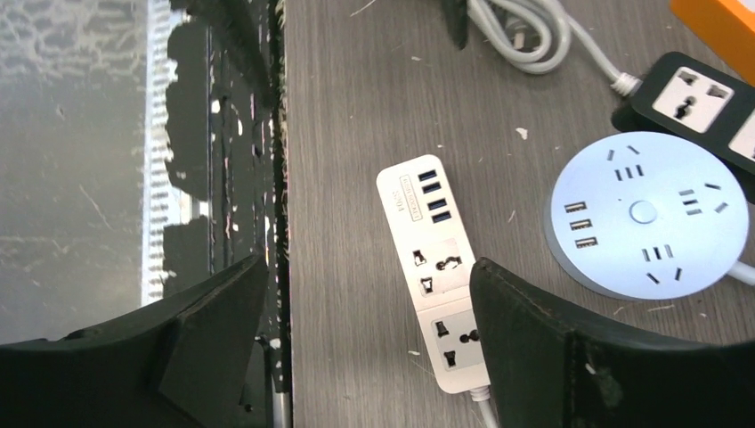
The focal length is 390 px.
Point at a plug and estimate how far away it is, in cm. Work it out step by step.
Location: (434, 249)
Opposite edges: (407, 161), (476, 387)
Span in the image = √((476 − 407)² + (387 − 161)²) = 236 px
Actual span ≈ 15.6 cm
Depth = focal length × actual span ÷ span in the image = 390 × 15.6 ÷ 236 = 25.8 cm
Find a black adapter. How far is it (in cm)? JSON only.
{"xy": [690, 102], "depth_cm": 24.8}
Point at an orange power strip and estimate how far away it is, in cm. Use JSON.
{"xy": [719, 20], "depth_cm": 25.9}
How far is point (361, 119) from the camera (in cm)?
31.8
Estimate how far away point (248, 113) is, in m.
0.339
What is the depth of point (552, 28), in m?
0.259
